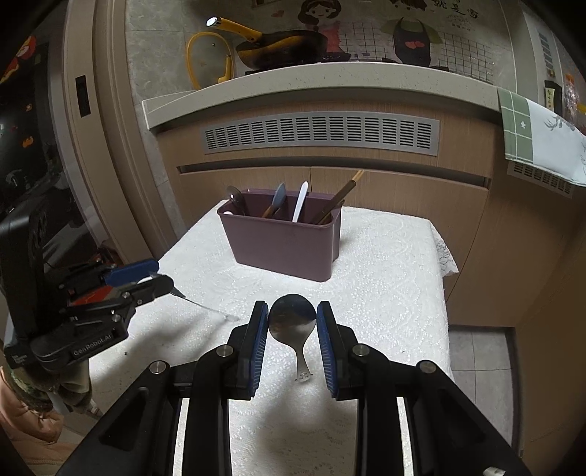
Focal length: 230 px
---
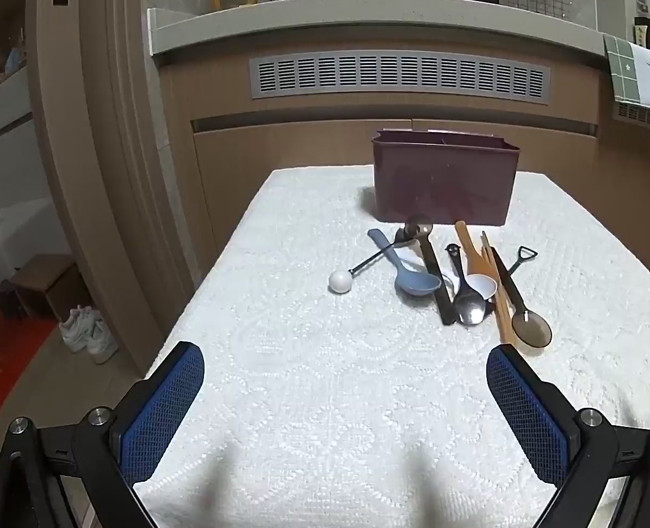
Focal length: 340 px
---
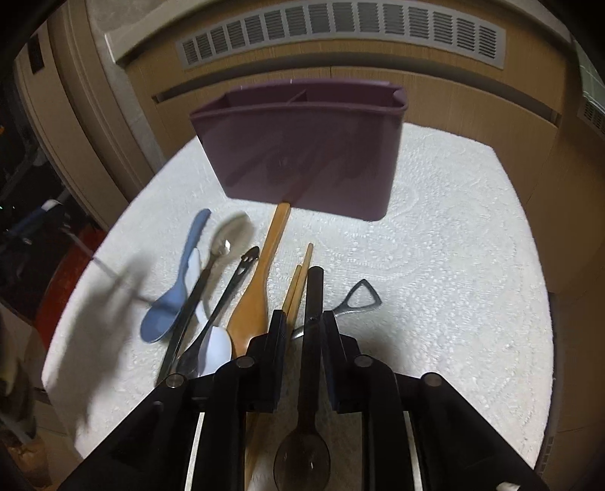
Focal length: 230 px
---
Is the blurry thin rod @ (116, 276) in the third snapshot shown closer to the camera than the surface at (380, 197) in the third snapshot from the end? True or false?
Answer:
True.
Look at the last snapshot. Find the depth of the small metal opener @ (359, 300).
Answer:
0.160 m.
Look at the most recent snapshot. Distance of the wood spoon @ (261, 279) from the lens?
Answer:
0.175 m.
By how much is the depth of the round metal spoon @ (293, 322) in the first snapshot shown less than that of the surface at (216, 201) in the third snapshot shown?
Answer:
0.124 m.
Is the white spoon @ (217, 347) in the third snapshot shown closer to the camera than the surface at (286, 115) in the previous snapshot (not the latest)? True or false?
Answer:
True.
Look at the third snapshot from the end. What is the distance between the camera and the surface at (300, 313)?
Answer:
0.127 m.
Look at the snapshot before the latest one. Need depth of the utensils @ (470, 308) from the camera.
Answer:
0.261 m.
